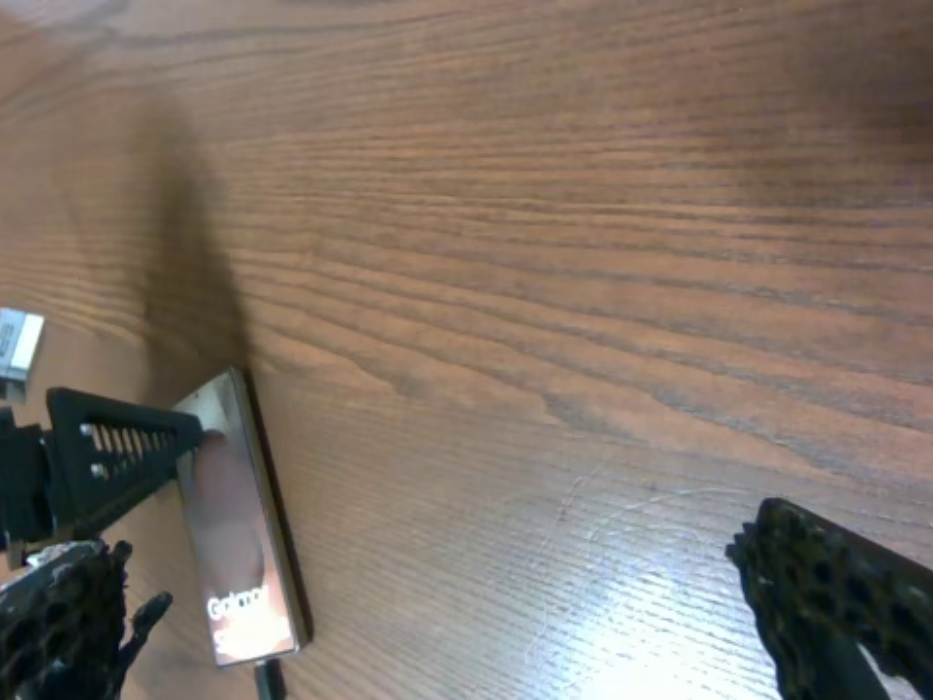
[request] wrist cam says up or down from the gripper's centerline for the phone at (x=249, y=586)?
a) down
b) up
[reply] a
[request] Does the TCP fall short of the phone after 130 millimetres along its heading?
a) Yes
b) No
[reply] a
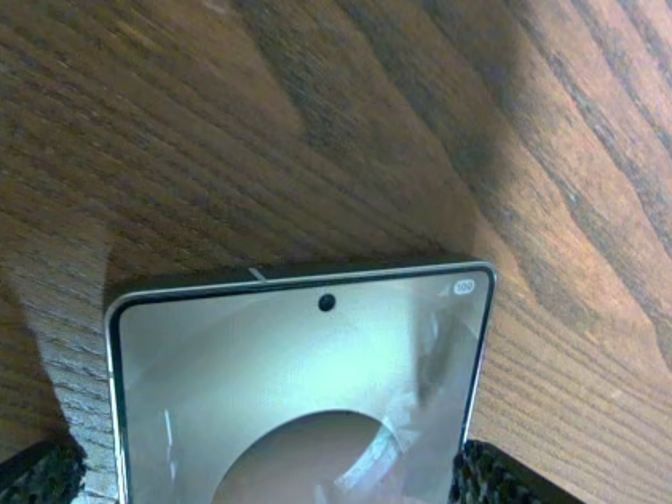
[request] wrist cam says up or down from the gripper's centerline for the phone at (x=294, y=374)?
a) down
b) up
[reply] b
